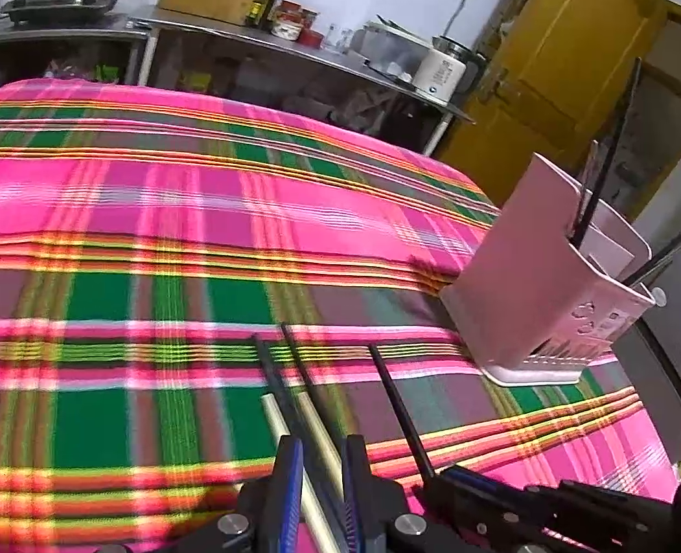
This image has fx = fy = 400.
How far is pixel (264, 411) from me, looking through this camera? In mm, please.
about 173mm
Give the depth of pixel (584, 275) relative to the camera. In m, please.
about 0.209m
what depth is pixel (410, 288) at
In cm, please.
about 30.0cm
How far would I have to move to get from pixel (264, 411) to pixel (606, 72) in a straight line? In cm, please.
about 209.6cm
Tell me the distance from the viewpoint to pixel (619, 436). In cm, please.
about 28.9cm
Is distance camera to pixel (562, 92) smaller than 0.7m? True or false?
false
